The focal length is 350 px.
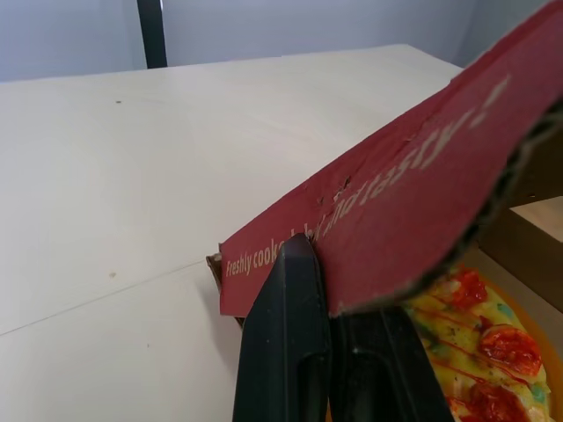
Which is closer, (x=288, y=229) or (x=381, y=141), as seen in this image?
(x=381, y=141)

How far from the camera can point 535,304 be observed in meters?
0.267

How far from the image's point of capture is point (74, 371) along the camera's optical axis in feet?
0.662

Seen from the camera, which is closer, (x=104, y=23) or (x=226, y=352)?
(x=226, y=352)

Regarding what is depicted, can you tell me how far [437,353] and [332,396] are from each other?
0.574 feet

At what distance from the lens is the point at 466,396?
191 mm

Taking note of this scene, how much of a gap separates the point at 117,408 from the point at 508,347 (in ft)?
0.754

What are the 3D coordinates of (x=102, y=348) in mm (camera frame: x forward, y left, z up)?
(213, 112, -86)

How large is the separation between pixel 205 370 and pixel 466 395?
15.0cm

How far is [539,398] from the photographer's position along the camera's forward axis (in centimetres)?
19.2

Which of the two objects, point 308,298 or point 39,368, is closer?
point 308,298

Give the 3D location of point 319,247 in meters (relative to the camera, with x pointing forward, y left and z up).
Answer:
(0.085, -0.009, -0.009)

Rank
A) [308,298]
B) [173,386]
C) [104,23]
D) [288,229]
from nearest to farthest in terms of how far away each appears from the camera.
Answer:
[308,298] → [288,229] → [173,386] → [104,23]

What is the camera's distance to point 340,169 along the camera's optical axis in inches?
3.97

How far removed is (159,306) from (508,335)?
0.736 feet

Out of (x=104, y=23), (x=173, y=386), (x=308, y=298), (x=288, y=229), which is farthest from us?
(x=104, y=23)

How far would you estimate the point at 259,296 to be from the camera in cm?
7.4

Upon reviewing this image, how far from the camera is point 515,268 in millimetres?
279

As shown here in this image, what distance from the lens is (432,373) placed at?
0.194 feet

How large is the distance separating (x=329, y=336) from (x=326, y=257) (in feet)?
0.066

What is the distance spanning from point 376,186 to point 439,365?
17.8 cm

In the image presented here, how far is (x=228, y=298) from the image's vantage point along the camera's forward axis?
17.6cm

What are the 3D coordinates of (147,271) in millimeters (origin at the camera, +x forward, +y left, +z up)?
(255, 100, -45)
